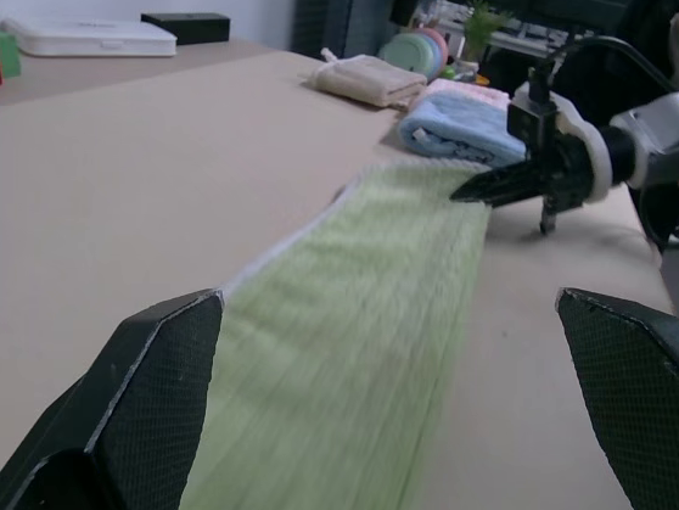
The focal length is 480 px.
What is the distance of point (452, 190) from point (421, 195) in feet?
0.097

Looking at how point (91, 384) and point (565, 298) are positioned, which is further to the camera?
point (565, 298)

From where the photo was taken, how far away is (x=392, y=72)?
28.25 inches

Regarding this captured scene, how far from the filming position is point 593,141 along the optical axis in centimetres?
33.8

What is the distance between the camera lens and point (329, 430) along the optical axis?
0.187m

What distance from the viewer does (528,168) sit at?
36.8 cm

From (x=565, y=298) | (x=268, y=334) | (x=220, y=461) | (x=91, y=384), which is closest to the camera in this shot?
(x=91, y=384)

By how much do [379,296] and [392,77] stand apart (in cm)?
50.3

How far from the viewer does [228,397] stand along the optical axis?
0.627 ft

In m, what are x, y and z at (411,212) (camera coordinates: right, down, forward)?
(0.054, -0.032, 0.359)

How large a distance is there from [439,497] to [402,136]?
1.395 feet

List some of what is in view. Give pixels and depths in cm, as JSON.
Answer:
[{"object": "green cloth", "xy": [358, 323], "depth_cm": 24.5}]

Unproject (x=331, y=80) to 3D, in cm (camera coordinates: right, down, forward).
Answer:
(-1.1, -24.2, 66.6)

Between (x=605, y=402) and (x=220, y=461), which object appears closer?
(x=605, y=402)

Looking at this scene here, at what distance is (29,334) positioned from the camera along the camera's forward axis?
0.683 ft

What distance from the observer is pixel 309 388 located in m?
0.203

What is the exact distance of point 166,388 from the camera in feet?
0.240

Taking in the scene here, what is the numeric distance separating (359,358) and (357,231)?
4.58 inches
